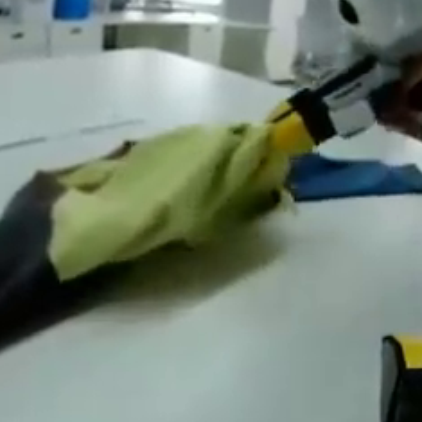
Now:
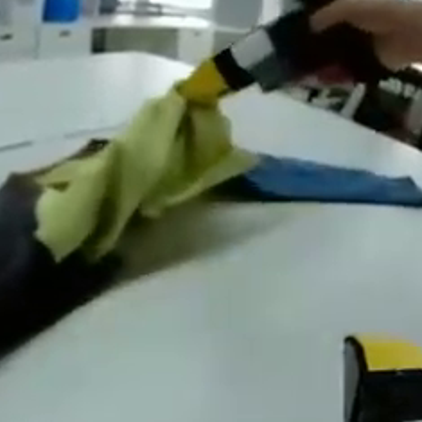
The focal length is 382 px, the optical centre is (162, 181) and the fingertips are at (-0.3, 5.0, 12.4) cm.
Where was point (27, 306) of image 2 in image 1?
[37, 296]
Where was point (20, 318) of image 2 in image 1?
[30, 311]
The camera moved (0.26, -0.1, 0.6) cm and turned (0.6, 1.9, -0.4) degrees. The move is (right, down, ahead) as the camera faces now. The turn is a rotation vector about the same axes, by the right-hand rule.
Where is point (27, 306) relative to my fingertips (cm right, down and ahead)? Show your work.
Same point in image 1: (37, 296)
Lens distortion: too large to triangulate
Depth ≈ 21.9 cm
Right of the camera ≈ -8.4 cm
Down from the camera ≈ 7.8 cm
From the fingertips = (right, down, depth) − fingertips = (-8.4, 7.8, 21.9) − (-0.3, 5.0, 12.4) = (-8.1, 2.8, 9.5) cm
Would closing now pinch that exact spot? no
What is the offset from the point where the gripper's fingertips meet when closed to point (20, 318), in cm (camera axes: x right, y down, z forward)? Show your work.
Same point in image 1: (30, 311)
Lens distortion: too large to triangulate
Depth ≈ 21.7 cm
Right of the camera ≈ -8.9 cm
Down from the camera ≈ 8.6 cm
From the fingertips = (right, down, depth) − fingertips = (-8.9, 8.6, 21.7) − (-0.3, 5.0, 12.4) = (-8.6, 3.6, 9.3) cm
Would closing now pinch that exact spot? no
